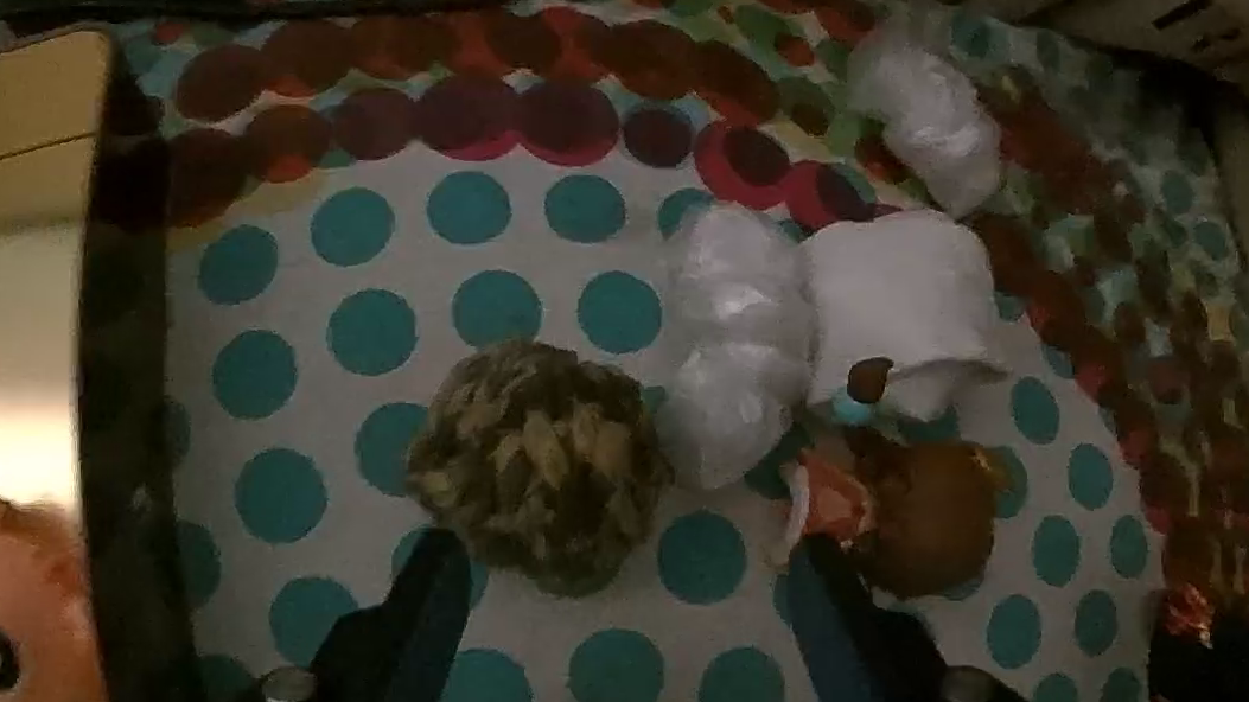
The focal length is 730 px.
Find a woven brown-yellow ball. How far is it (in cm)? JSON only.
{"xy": [539, 468], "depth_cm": 13.6}
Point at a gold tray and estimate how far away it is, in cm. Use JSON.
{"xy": [94, 291], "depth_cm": 12.4}
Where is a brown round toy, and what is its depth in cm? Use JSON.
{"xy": [924, 516], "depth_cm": 16.7}
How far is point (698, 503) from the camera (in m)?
0.190
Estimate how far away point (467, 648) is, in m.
0.165
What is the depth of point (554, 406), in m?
0.139
